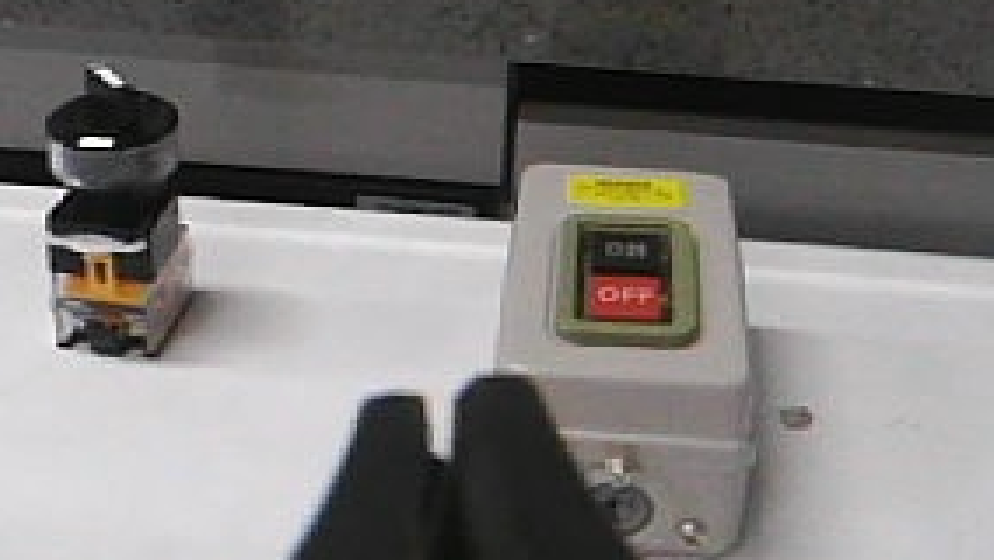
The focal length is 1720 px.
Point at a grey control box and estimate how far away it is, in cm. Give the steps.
Pixel: (628, 295)
Endpoints: (498, 360), (747, 360)
Span in pixels = 747 - 498 = 249 px
True span ≈ 5.5 cm
Depth = focal length · true span / span in pixels = 1720 · 5.5 / 249 = 38.0 cm
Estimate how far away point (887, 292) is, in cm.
50.1
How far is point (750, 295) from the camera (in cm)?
49.7
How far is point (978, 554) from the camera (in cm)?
39.7
